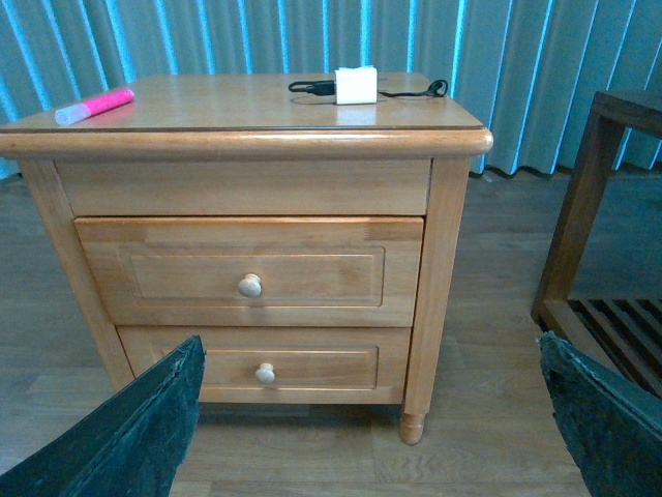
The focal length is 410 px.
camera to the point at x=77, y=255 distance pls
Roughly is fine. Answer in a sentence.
The estimated depth of the point at x=77, y=255 from the camera is 46 centimeters.
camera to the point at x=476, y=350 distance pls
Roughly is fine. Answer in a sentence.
The estimated depth of the point at x=476, y=350 from the camera is 82 centimeters.
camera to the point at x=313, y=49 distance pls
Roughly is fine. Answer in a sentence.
The estimated depth of the point at x=313, y=49 from the camera is 142 centimeters.
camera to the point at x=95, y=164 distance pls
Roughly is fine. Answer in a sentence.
The estimated depth of the point at x=95, y=164 from the camera is 40 centimeters.
